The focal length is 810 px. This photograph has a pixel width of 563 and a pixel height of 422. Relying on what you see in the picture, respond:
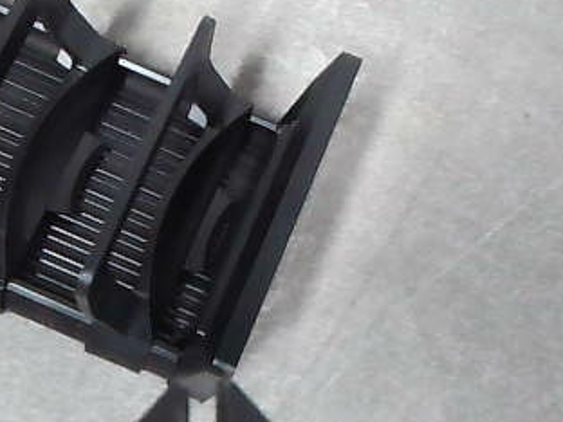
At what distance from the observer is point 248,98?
0.35 meters

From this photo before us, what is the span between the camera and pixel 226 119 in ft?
1.04

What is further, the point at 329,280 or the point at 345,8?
the point at 345,8

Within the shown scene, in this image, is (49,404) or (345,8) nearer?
(49,404)

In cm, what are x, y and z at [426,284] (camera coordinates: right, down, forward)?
(6.0, 3.0, 34.4)

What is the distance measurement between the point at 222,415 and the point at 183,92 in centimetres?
17.6

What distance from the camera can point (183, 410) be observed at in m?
0.11

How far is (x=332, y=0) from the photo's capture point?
0.38 meters

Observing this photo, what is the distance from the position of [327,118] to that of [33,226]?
0.12 metres

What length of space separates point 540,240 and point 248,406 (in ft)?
0.90

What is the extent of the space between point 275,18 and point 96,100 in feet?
0.31

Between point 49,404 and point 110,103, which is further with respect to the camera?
point 110,103

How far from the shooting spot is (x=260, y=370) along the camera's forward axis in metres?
0.32

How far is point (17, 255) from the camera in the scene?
0.960 ft

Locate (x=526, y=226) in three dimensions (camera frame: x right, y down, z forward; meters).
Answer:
(0.104, 0.007, 0.362)

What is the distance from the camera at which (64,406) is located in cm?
29.9

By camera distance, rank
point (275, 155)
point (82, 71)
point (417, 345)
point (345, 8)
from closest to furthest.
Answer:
point (275, 155) < point (82, 71) < point (417, 345) < point (345, 8)

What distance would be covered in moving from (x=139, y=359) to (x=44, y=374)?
0.04 meters

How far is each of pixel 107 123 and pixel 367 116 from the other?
0.11 m

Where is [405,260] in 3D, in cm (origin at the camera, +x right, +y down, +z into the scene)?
(5.1, 2.1, 34.6)

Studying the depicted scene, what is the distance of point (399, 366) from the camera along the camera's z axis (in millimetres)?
331

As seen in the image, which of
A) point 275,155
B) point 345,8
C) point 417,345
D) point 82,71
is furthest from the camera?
point 345,8

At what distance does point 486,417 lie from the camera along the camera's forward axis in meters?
0.33
